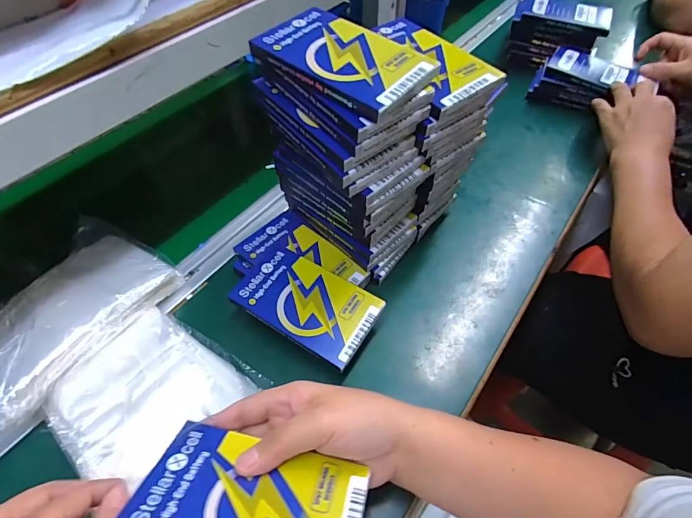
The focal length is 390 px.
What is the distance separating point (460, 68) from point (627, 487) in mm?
340

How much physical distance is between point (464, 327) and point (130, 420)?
0.311 metres

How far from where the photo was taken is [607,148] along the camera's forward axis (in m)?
0.516

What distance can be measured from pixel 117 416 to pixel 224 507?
0.500 feet

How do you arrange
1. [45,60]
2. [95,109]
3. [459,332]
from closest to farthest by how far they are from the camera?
[45,60], [95,109], [459,332]

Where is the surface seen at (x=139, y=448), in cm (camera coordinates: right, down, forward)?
(-16.2, 14.9, 30.6)

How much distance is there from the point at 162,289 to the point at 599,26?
2.405 ft

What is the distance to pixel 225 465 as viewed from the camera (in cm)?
25.0

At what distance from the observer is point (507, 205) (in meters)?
0.485

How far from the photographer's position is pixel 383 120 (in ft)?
0.919

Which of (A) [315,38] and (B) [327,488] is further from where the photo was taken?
(A) [315,38]

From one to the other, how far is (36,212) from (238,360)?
0.390 m

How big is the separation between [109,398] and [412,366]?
0.269 m

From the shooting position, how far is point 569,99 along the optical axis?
0.599m

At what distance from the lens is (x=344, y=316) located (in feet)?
1.195

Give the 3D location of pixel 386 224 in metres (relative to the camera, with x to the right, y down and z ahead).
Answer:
(0.041, -0.035, 0.395)

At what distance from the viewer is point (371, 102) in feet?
0.896

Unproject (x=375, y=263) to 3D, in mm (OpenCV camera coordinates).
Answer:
(31, 5, 410)

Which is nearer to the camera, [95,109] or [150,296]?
[95,109]

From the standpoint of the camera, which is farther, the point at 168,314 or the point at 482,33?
the point at 482,33

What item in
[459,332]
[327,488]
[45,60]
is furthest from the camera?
[459,332]

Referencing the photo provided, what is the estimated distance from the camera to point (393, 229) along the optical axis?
0.411 metres

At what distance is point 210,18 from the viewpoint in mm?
342
